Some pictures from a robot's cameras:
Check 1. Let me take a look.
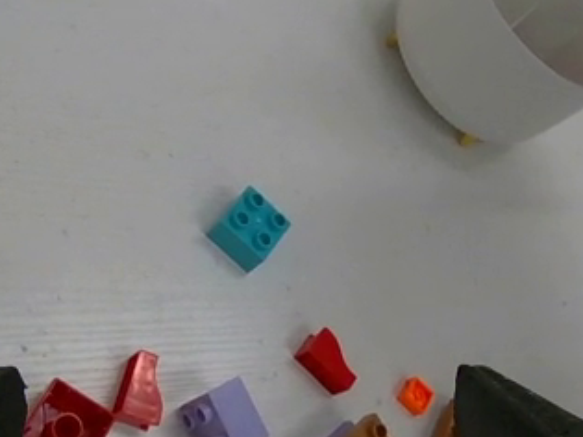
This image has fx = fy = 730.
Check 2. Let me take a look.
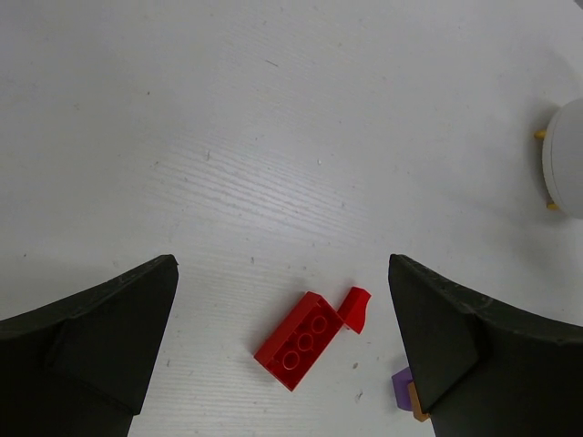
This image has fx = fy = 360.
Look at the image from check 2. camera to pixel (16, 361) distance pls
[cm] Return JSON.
{"answer_cm": 6.5}
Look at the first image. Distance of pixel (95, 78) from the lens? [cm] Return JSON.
{"answer_cm": 39.8}
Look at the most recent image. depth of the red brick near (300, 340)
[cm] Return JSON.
{"answer_cm": 25.8}
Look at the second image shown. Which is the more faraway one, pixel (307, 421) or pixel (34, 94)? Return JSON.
{"answer": "pixel (307, 421)"}
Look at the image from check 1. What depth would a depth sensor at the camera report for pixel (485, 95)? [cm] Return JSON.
{"answer_cm": 48.7}
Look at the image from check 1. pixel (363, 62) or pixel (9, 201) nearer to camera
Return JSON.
{"answer": "pixel (9, 201)"}
